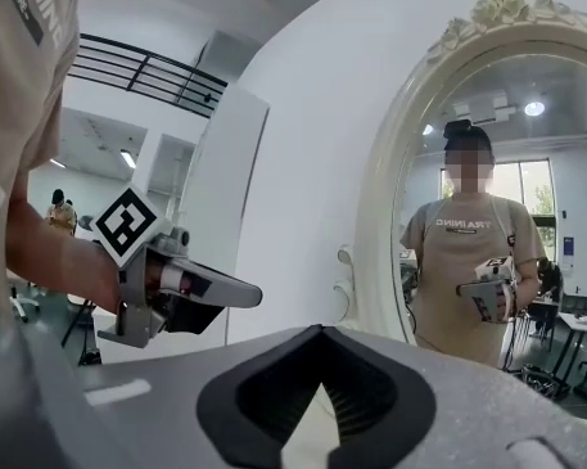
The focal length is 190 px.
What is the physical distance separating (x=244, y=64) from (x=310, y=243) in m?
4.520

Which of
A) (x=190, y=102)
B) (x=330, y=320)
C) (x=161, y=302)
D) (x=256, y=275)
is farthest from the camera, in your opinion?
(x=190, y=102)

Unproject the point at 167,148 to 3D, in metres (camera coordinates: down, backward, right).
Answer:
(-1.391, -2.847, -2.102)

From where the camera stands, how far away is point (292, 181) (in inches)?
23.56

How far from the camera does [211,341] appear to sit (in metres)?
0.871

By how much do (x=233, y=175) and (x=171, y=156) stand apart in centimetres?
296.4

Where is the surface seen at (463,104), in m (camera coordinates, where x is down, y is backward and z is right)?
(-0.202, -0.195, 0.250)

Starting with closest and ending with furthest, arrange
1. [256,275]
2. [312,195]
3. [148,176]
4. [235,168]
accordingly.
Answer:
[312,195] → [256,275] → [235,168] → [148,176]

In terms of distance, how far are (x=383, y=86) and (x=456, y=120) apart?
0.202 m

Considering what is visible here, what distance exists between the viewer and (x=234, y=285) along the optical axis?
0.201 meters

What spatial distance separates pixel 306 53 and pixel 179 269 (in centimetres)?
107.9

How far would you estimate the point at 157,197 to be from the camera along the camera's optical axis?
3.517 m

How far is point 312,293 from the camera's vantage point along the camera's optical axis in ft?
1.435

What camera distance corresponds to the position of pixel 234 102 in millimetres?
867

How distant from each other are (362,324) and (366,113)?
41.7 cm

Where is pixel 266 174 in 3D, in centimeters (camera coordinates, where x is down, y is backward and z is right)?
(-24.9, -79.0, -11.4)

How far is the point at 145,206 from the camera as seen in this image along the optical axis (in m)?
0.167

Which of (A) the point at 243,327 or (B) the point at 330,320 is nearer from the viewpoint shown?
(B) the point at 330,320

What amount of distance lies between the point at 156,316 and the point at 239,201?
79.1cm

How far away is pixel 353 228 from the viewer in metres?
0.358

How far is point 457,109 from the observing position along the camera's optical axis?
20.3 cm

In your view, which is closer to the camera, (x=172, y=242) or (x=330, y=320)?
(x=172, y=242)

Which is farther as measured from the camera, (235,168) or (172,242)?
(235,168)
